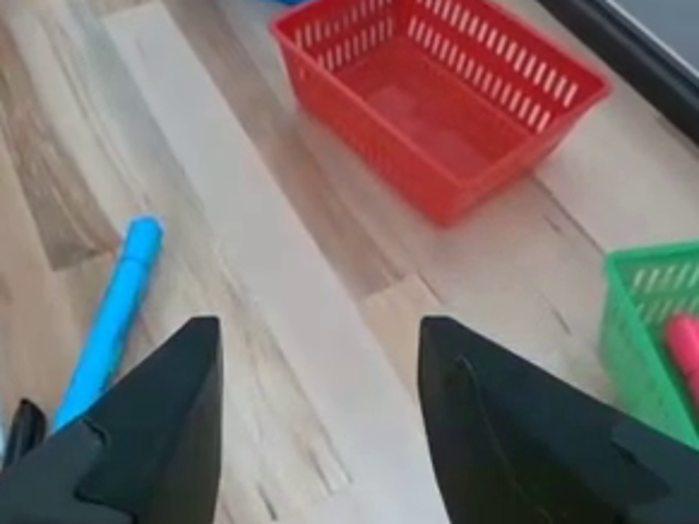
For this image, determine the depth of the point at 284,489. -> 34.4 cm.
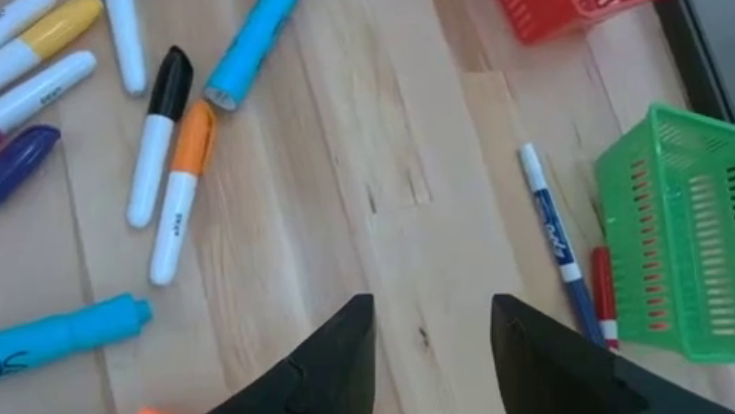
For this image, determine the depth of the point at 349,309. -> 9.7 cm.
